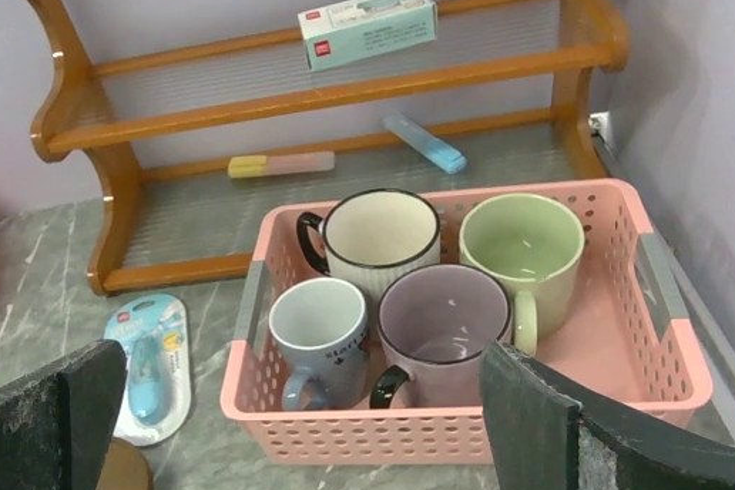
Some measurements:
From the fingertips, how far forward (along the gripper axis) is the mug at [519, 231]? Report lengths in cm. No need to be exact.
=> 26 cm.
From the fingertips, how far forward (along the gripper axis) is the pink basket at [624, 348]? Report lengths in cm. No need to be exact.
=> 18 cm.
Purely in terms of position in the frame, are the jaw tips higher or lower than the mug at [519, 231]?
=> In the frame, the jaw tips appear lower than the mug at [519, 231].
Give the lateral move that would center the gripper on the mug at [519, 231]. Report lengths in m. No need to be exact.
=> For the mug at [519, 231]: 0.16 m to the right.
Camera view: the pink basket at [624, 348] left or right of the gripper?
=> Going by the photo, right.
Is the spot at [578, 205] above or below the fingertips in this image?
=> The spot at [578, 205] appears above the fingertips in the image.
